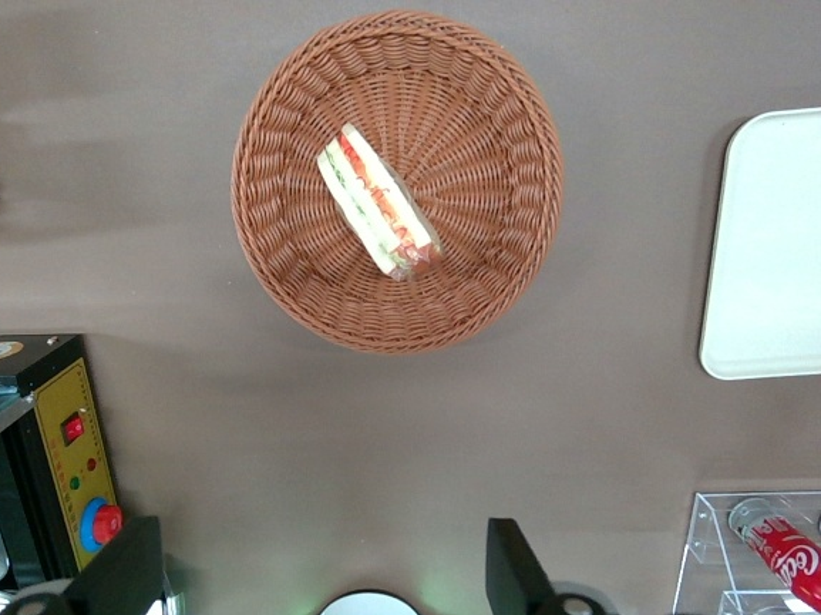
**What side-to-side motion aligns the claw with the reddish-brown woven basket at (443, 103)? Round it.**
Approximately 8 centimeters to the right.

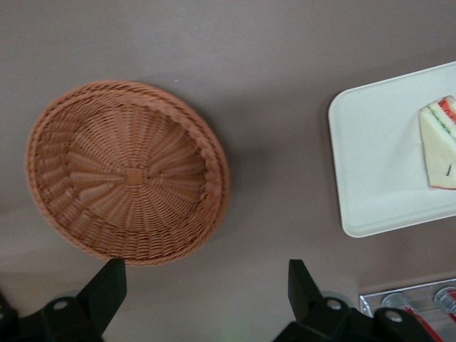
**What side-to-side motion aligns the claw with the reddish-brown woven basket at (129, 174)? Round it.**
Approximately 15 centimeters to the left.

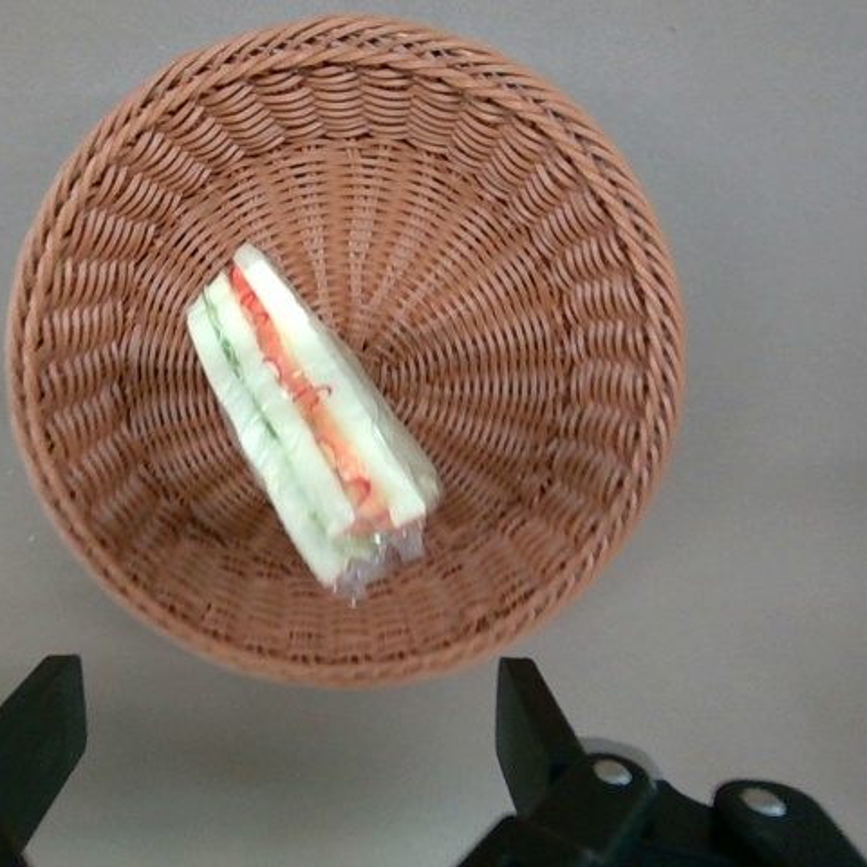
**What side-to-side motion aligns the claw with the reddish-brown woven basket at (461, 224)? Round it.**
Approximately 7 centimeters to the right.

